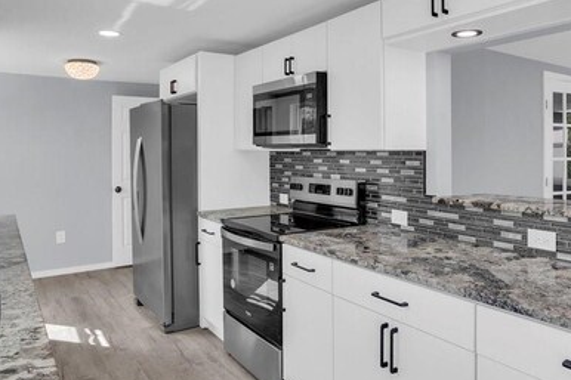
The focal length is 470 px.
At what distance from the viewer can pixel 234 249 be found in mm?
2982

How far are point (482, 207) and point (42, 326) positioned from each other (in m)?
1.80

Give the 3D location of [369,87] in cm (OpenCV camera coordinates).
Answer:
(44, -53, 237)

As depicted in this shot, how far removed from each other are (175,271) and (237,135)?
111 centimetres

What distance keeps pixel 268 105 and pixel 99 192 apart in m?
3.13

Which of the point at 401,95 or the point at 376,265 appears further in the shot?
the point at 401,95

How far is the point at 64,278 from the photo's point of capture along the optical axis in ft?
17.1

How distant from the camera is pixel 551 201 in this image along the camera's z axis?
2129 mm

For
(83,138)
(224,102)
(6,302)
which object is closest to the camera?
(6,302)

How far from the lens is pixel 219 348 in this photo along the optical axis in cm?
336

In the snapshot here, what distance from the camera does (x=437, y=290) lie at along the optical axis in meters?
1.65

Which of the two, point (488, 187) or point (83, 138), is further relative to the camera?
point (83, 138)

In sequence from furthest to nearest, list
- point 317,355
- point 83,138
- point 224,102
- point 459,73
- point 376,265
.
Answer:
point 83,138
point 224,102
point 459,73
point 317,355
point 376,265

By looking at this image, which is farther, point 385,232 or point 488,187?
point 488,187

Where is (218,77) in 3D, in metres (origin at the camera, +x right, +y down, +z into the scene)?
(-0.51, -0.86, 3.53)

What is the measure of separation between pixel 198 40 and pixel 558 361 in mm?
3009

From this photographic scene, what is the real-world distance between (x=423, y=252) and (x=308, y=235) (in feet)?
2.10

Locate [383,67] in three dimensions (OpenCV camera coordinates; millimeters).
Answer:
(499, -621, 2287)

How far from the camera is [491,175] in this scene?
3.03m

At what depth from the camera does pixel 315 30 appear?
2.72 m

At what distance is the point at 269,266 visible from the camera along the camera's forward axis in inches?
103

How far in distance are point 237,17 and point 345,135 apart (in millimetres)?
1032

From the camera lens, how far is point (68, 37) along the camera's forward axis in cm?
337
